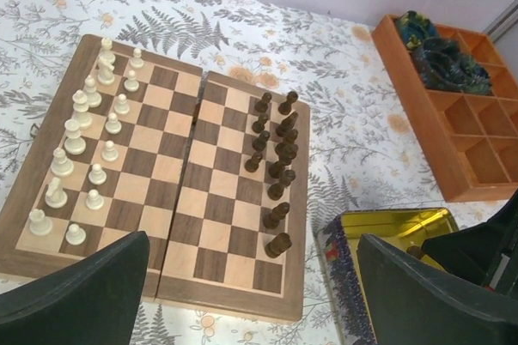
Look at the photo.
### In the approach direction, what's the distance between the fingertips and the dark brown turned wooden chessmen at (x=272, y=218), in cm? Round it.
15 centimetres along the approach axis.

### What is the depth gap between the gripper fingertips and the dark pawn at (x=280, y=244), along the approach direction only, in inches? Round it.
Close to 4 inches.

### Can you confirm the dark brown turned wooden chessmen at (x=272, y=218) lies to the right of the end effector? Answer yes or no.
Yes.

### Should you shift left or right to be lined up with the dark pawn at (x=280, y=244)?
The answer is right.

